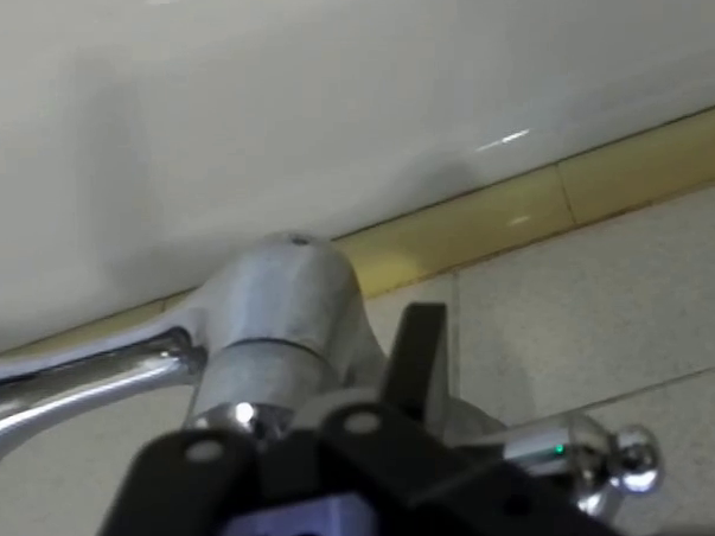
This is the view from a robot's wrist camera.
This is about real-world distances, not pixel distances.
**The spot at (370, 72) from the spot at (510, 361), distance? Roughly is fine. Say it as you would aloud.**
One hundred twenty-three millimetres

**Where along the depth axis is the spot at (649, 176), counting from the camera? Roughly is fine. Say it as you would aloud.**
Three hundred fifteen millimetres

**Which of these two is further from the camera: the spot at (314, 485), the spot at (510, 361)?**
The spot at (510, 361)

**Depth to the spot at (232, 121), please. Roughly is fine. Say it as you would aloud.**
Three hundred fifty millimetres

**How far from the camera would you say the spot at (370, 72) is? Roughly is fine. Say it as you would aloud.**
Three hundred thirty-two millimetres

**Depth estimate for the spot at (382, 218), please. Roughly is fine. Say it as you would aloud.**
Three hundred fifty-nine millimetres

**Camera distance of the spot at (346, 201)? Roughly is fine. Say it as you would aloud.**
Three hundred sixty-three millimetres

